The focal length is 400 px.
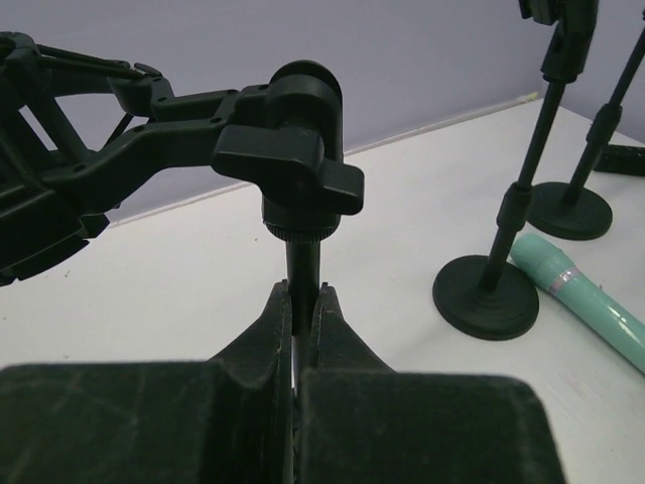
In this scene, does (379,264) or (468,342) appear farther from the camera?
(379,264)

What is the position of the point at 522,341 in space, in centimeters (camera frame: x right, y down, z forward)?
(19.8, 9.5, 39.2)

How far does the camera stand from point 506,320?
395mm

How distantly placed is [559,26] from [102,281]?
1.685 ft

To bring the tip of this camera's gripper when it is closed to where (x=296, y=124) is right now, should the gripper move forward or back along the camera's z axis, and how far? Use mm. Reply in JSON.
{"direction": "back", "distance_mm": 51}

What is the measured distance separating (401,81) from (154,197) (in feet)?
1.417

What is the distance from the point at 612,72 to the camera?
681 mm

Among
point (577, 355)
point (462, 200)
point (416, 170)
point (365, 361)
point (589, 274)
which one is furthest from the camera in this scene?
point (416, 170)

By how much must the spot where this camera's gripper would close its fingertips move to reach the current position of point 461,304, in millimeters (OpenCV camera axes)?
(148, 41, 262)

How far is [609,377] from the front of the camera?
36.0 cm

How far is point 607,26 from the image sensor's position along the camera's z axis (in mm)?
664

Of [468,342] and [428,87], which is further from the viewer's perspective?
[428,87]

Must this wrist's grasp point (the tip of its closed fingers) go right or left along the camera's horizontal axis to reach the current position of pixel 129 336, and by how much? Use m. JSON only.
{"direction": "left", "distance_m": 0.204}

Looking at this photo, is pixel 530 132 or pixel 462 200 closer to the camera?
pixel 462 200

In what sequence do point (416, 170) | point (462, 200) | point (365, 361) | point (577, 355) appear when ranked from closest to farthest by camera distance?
1. point (365, 361)
2. point (577, 355)
3. point (462, 200)
4. point (416, 170)

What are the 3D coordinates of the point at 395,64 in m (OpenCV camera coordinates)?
(0.112, -0.290, 0.622)

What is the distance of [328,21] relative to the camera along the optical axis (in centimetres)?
53.3

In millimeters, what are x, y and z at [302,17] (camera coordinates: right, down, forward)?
(-29, -302, 515)

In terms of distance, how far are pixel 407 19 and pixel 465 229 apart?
32.9 cm

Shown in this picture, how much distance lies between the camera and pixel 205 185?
1.973 feet

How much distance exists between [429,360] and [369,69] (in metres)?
0.446

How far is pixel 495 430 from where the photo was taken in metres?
0.031

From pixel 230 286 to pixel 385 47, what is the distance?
426mm

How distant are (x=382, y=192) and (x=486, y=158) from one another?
193 millimetres

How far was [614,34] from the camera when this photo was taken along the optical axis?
66.0 centimetres

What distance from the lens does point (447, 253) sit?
486mm

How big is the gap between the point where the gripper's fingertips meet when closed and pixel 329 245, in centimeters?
35.9
